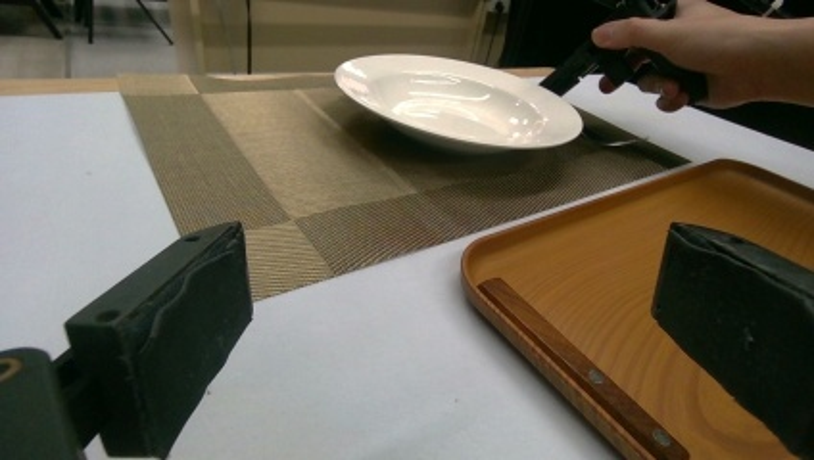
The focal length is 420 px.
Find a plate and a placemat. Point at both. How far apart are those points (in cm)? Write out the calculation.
Plate: pixel (477, 110), depth ≈ 41.1 cm
Placemat: pixel (273, 158), depth ≈ 28.8 cm
Offset in the image plane ≈ 17.5 cm
Depth offset = 41.1 − 28.8 = 12.3 cm
Straight-line distance = √(offset in the image plane² + depth offset²) = √(17.5² + 12.3²) = 21.4 cm
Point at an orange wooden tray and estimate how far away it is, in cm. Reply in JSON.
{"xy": [561, 273], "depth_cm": 22.9}
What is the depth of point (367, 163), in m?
0.304
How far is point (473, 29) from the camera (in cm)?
191.8
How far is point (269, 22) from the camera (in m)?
1.392
